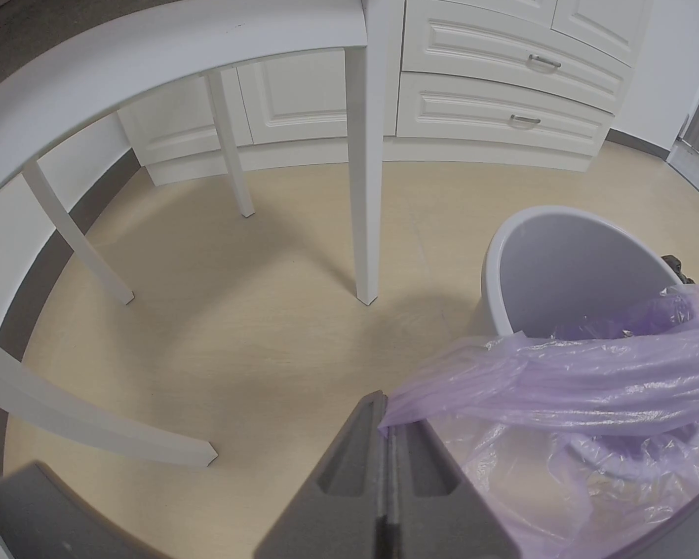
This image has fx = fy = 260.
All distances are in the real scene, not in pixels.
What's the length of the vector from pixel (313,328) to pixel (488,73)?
73.4 cm
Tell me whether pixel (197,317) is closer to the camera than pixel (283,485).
No
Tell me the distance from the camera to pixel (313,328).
39.7 cm
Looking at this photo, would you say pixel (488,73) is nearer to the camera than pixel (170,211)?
Yes
